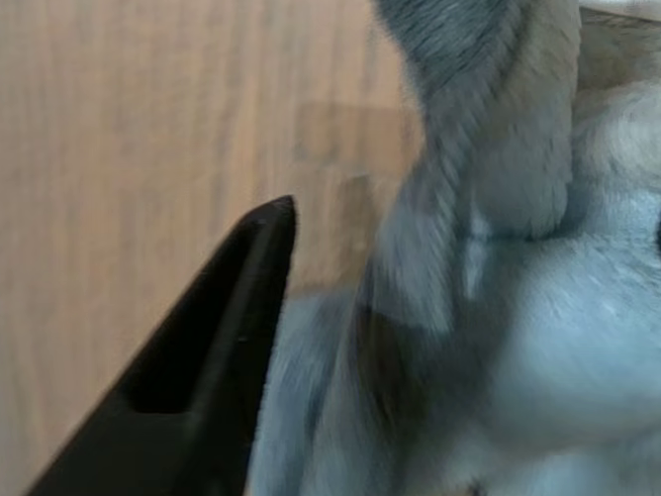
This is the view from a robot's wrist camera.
> In this photo, does pixel (275, 3) lie less than 40 centimeters from the point the shot was taken from?
Yes
> How much farther into the scene does pixel (204, 60) lie than pixel (623, 183)? Answer in a sentence.
Subtracting the depth of pixel (623, 183) from that of pixel (204, 60) gives 7.4 centimeters.
> Depth of pixel (323, 176) from the viewer? Tell me briefly.
The image puts pixel (323, 176) at a depth of 18.4 centimeters.
> At what distance from the camera does pixel (548, 261) appear? Tell me briefly.
The distance from the camera to pixel (548, 261) is 11.9 centimeters.
